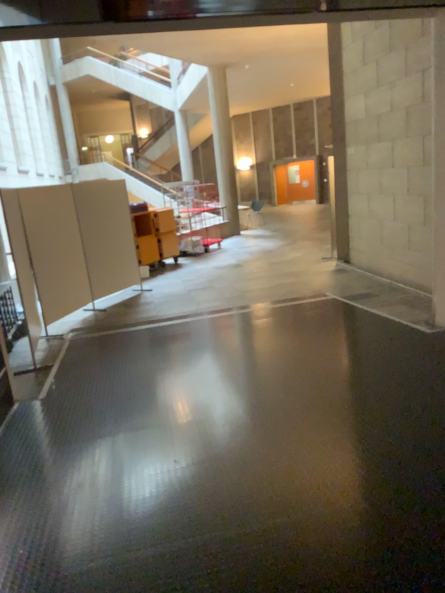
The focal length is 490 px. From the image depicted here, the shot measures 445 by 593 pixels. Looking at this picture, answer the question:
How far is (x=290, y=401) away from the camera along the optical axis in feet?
11.2

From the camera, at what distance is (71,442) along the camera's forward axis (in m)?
3.17

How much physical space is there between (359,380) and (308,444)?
99 centimetres

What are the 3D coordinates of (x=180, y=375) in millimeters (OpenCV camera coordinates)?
(-367, 695, 4188)

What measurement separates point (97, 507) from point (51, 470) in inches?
22.1

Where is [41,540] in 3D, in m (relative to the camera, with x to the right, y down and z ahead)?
(-0.83, 1.13, 2.23)

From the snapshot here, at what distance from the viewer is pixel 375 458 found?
2559 millimetres

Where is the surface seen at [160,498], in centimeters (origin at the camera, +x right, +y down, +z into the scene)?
(-32, 102, 244)

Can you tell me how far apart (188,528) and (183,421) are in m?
1.13

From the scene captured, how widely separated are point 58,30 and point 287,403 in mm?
3226

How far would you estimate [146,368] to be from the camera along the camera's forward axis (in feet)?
14.7

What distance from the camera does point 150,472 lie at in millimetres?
2701

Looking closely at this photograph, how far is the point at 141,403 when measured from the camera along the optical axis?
370cm

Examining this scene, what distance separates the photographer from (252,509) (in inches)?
88.7

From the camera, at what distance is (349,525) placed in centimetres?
207

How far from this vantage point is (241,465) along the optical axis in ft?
8.68

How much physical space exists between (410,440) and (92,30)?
11.8 ft

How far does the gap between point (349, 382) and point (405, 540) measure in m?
1.70
